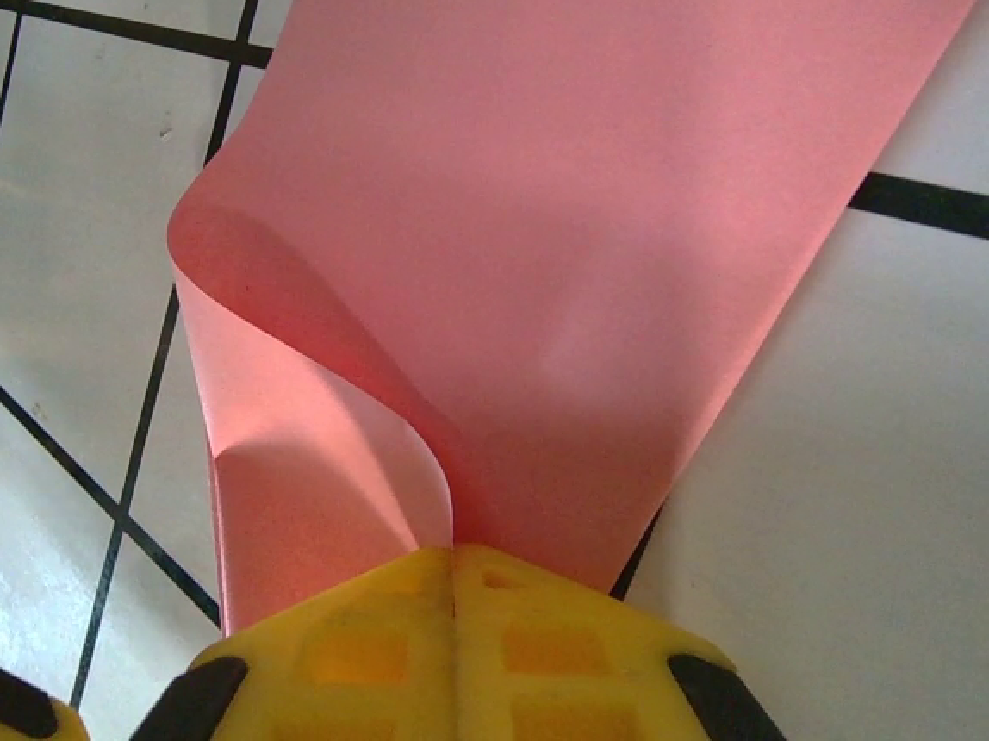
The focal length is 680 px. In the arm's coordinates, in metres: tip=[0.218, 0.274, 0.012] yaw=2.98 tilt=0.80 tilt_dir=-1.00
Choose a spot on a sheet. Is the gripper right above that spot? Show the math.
Sheet: at (576, 173)
Going straight down, the gripper lands at: (466, 580)
Offset right in the picture ≈ 0.021 m
Offset up in the picture ≈ 0.054 m
Picture right, in the arm's axes = (cos(yaw), sin(yaw)) = (cos(2.98), sin(2.98)) = (-0.987, 0.161)
Picture up, in the arm's axes = (-sin(yaw), cos(yaw)) = (-0.161, -0.987)
Move = offset right × picture right + offset up × picture up = 0.021 × (-0.987, 0.161) + 0.054 × (-0.161, -0.987) = (-0.029, -0.050) m
Target = tip + move = (0.218, 0.274) + (-0.029, -0.050) = (0.189, 0.224) m
Distance to move = √((-0.029)² + (-0.050)²) = 0.058 m
Lined up (within 0.02 m)? 0.058 ≥ 0.02, so no
